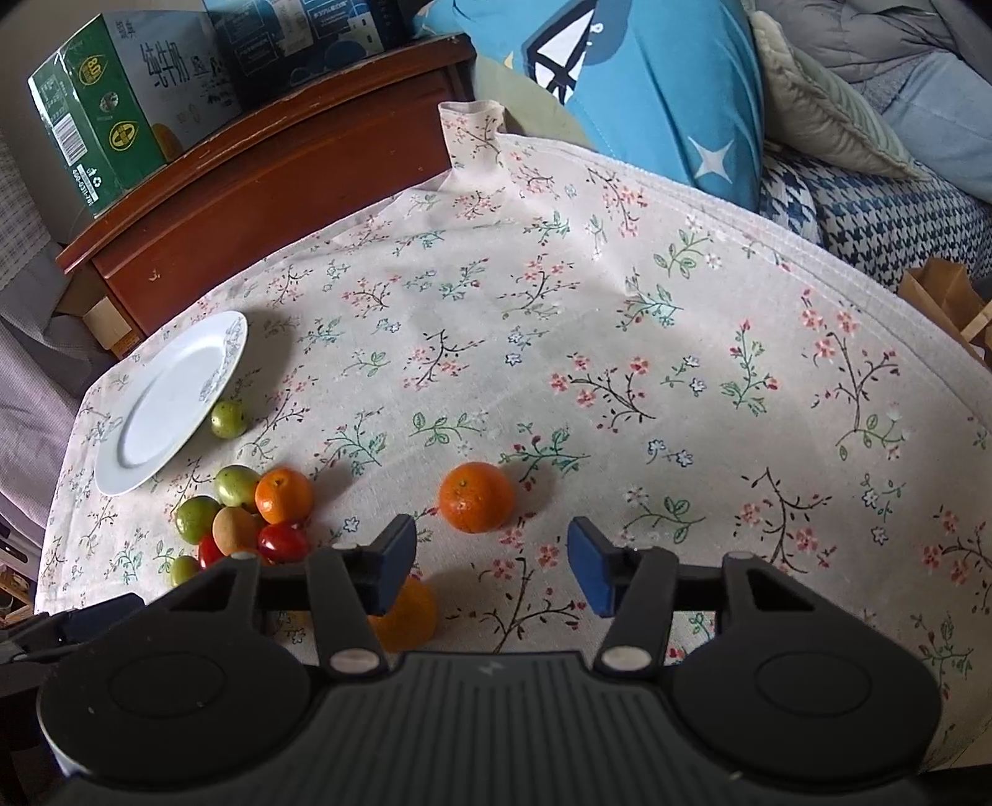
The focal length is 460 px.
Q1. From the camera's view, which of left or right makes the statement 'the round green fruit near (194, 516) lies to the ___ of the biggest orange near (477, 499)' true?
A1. left

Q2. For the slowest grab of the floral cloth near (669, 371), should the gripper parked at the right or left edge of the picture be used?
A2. left

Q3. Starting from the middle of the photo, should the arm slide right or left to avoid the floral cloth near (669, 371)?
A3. left

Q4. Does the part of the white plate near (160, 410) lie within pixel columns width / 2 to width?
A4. no

